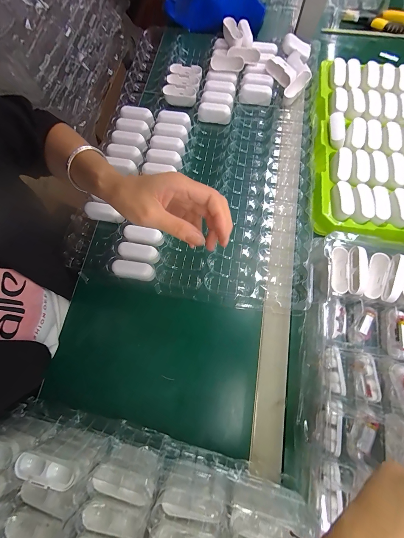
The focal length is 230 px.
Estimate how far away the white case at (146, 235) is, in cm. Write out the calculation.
Endpoints: (123, 232), (164, 240)
True size ~ 6.8 cm
Size in the image = sqrt((164 - 123)**2 + (240 - 232)**2) = 42 px
Distance from the camera = focal length * true size / size in the image = 230 * 6.8 / 42 = 37.2 cm
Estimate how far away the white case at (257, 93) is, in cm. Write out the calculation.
Endpoints: (239, 93), (271, 96)
True size ~ 6.8 cm
Size in the image = sqrt((271 - 239)**2 + (96 - 93)**2) = 32 px
Distance from the camera = focal length * true size / size in the image = 230 * 6.8 / 32 = 48.9 cm
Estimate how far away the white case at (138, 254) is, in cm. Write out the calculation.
Endpoints: (117, 248), (159, 257)
True size ~ 6.9 cm
Size in the image = sqrt((159 - 117)**2 + (257 - 248)**2) = 43 px
Distance from the camera = focal length * true size / size in the image = 230 * 6.9 / 43 = 36.9 cm
